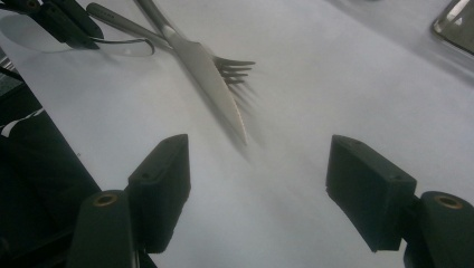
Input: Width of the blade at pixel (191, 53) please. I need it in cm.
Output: 1.7 centimeters
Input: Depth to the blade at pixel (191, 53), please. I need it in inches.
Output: 7.7 inches
